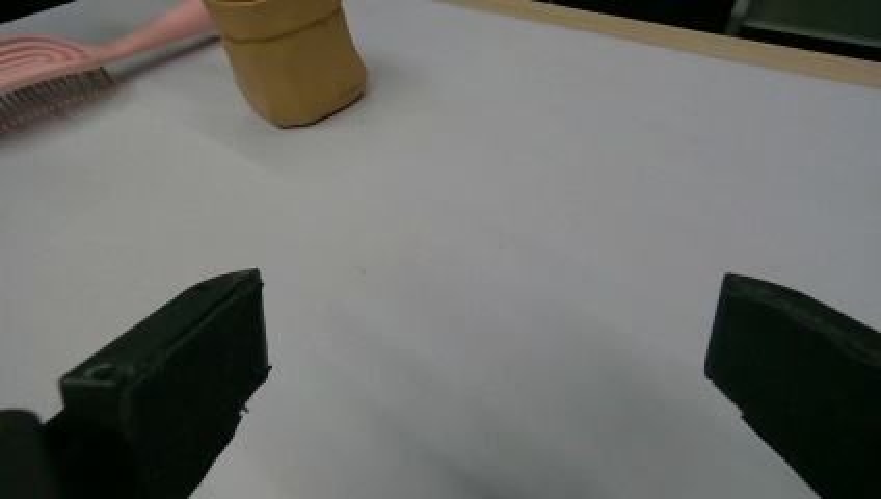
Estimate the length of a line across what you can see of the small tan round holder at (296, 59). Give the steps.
Physical span ≈ 7.2 cm
Edges: (234, 70), (345, 29)
Span in pixels = √((345 - 234)² + (70 - 29)²) = 118 px
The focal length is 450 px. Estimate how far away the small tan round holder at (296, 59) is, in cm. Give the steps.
Distance from the camera = focal length × physical span / span in pixels = 450 × 7.2 / 118 = 27.5 cm
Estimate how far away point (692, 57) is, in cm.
32.5
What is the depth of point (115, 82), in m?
0.36
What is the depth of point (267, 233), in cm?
22.9
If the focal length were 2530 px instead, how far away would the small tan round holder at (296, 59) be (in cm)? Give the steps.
Distance from the camera = focal length × physical span / span in pixels = 2530 × 7.2 / 118 = 154.4 cm
